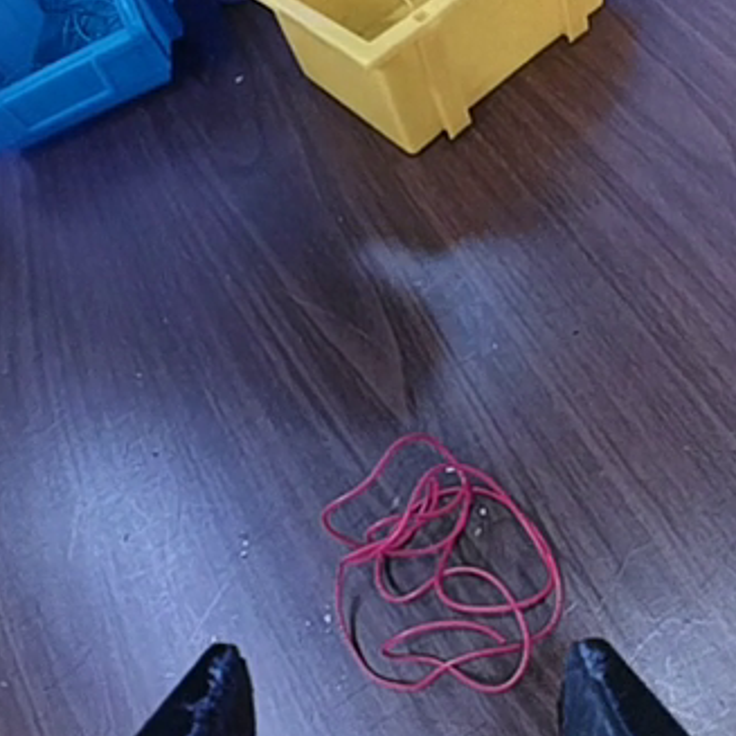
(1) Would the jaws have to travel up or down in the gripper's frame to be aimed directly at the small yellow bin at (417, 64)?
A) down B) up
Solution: B
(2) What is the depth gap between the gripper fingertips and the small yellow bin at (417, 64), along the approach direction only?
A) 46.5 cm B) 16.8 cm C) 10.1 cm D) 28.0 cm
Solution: D
